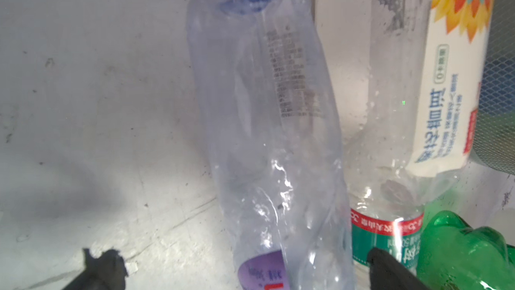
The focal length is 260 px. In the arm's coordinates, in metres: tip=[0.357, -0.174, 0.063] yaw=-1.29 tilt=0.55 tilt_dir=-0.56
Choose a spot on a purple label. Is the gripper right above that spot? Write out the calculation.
Purple label: at (264, 279)
Spot straight below the gripper: (244, 256)
Gap right in the image: about 0.006 m
Gap up in the image: about -0.009 m
Image right, in the arm's axes = (cos(yaw), sin(yaw)) = (cos(-1.29), sin(-1.29)) = (0.277, -0.961)
Image up, in the arm's axes = (-sin(yaw), cos(yaw)) = (0.961, 0.277)
Move = gap right * image right + gap up * image up = 0.006 * (0.277, -0.961) + (-0.009) * (0.961, 0.277) = (-0.007, -0.008) m
Goal = tip + move = (0.357, -0.174) + (-0.007, -0.008) = (0.350, -0.182) m
Distance to move = sqrt((-0.007)^2 + (-0.008)^2) = 0.011 m
Lined up (within 0.02 m)? 0.011 < 0.02, so yes
